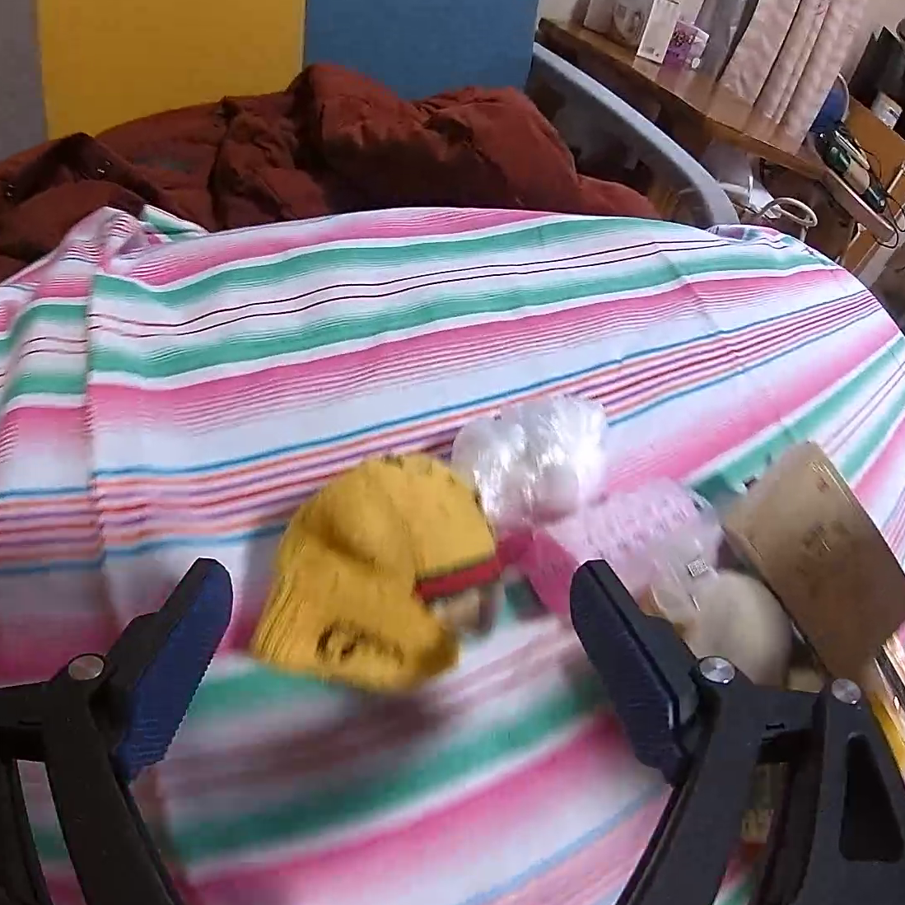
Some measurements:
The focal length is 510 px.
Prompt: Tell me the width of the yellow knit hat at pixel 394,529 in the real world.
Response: about 0.051 meters

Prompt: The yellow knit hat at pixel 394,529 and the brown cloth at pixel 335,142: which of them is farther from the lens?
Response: the brown cloth

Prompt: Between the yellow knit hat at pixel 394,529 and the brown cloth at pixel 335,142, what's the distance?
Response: about 0.419 meters

